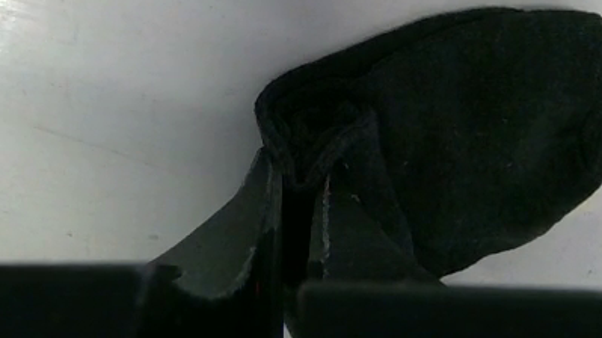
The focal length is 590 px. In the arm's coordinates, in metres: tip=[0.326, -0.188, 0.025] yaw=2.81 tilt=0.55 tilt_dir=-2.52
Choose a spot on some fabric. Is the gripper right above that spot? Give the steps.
Fabric: pixel (474, 124)
Where the gripper would land: (292, 134)
Offset right in the picture ≈ 0.054 m
Offset up in the picture ≈ -0.003 m
Picture right, in the arm's axes = (cos(yaw), sin(yaw)) = (cos(2.81), sin(2.81)) = (-0.946, 0.326)
Picture up, in the arm's axes = (-sin(yaw), cos(yaw)) = (-0.326, -0.946)
Move = offset right × picture right + offset up × picture up = 0.054 × (-0.946, 0.326) + (-0.003) × (-0.326, -0.946) = (-0.050, 0.020) m
Target = tip + move = (0.326, -0.188) + (-0.050, 0.020) = (0.276, -0.168) m
Length of the move = √((-0.050)² + 0.020²) = 0.054 m
Lined up (within 0.02 m)? 0.054 ≥ 0.02, so no
